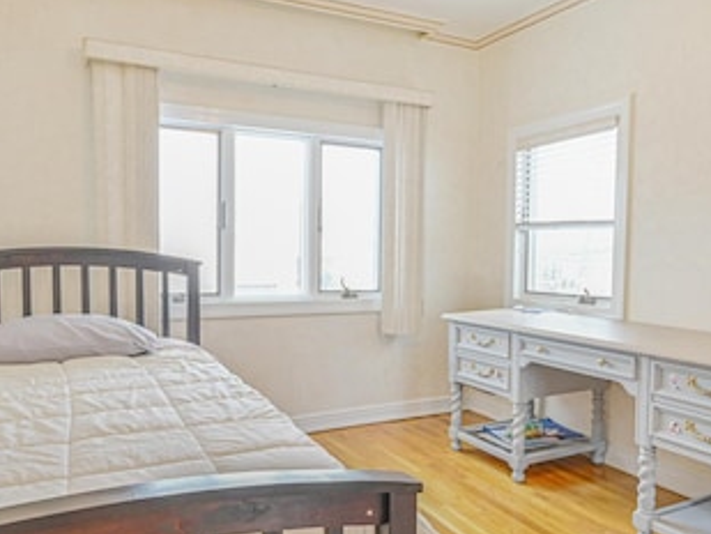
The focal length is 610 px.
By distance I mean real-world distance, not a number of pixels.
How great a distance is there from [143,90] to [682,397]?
274 cm

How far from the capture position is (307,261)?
367 centimetres

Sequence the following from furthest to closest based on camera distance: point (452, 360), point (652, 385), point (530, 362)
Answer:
point (452, 360)
point (530, 362)
point (652, 385)

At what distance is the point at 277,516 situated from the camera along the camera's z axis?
2.96 feet

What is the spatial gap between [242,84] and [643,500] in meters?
2.76

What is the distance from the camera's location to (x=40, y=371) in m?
2.16

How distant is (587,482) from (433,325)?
4.66 ft

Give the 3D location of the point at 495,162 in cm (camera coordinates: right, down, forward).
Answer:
(90, -67, 391)

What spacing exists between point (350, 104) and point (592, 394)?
2138 millimetres

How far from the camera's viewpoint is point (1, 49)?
9.51 ft

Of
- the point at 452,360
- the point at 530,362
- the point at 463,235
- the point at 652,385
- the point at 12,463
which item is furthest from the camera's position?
the point at 463,235

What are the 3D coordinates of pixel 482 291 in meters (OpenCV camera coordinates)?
(0.85, 0.17, 4.03)

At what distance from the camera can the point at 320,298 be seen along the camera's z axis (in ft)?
12.0

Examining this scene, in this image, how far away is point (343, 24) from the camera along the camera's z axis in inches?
142

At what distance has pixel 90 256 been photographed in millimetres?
2940

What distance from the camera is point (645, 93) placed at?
291 cm

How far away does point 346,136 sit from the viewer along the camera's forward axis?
368 cm

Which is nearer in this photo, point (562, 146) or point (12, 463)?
point (12, 463)

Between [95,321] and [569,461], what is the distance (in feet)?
7.91

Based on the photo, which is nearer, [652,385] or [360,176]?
[652,385]

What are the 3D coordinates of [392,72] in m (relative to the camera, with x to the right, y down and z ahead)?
(0.23, -1.18, 3.75)

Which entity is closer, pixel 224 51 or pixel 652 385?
pixel 652 385

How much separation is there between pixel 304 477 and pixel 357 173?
3022 mm
